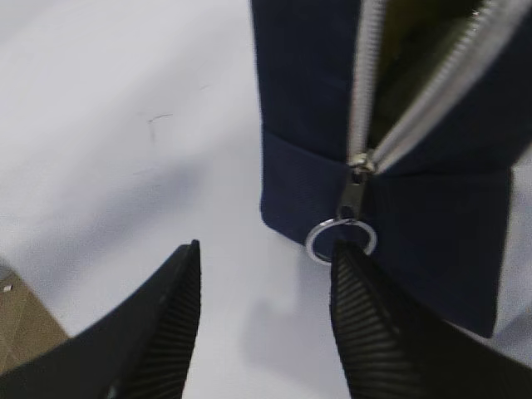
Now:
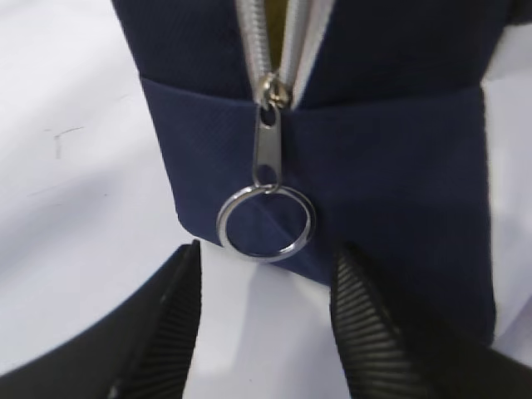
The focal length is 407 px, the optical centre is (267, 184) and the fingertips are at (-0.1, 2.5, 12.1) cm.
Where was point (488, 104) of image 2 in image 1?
[514, 182]
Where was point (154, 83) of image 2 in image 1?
[272, 136]
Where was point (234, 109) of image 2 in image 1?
[331, 166]
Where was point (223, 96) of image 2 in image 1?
[324, 155]
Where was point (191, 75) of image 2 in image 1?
[304, 138]
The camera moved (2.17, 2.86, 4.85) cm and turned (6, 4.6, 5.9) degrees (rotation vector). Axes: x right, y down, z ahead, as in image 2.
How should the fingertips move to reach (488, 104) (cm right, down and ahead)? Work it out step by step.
In image 1: (514, 182)
Lens distortion: small
With the camera's turn undone = (514, 182) rotated by (-6, -4.6, -5.9) degrees = (472, 201)
Disparity in y = 201 - 104 = 97 px
Pixels from centre = 201 - 184 = 17 px
Depth = (focal length * move down - pixels from centre * move ahead) / disparity = (407 * 2.86 - 17 * 4.85) / 97 = (1164.02 - 82.45) / 97 = 1081.57 / 97 = 11.2 cm
Right of the camera = (x - centre x) * depth / focal length = (488 - 267) * 11.2 / 407 = 6.1 cm
Down from the camera = (y - centre y) * depth / focal length = (104 - 184) * 11.2 / 407 = -2.2 cm
From the fingertips = (right, down, depth) - fingertips = (6.1, -2.2, 11.2) - (-0.1, 2.5, 12.1) = (6.2, -4.7, -0.9) cm
Between the fingers? no
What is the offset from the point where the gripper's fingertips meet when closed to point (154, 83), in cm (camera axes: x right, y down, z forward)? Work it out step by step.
In image 1: (272, 136)
Lens distortion: small
With the camera's turn undone = (272, 136) rotated by (-6, -4.6, -5.9) degrees = (237, 180)
Disparity in y = 180 - 83 = 97 px
Pixels from centre = 180 - 184 = -4 px
Depth = (focal length * move down - pixels from centre * move ahead) / disparity = (407 * 2.86 - (-4) * 4.85) / 97 = (1164.02 - (-19.4)) / 97 = 1183.42 / 97 = 12.2 cm
Right of the camera = (x - centre x) * depth / focal length = (154 - 267) * 12.2 / 407 = -3.4 cm
Down from the camera = (y - centre y) * depth / focal length = (83 - 184) * 12.2 / 407 = -3.0 cm
From the fingertips = (right, down, depth) - fingertips = (-3.4, -3.0, 12.2) - (-0.1, 2.5, 12.1) = (-3.3, -5.5, 0.1) cm
Between the fingers? no
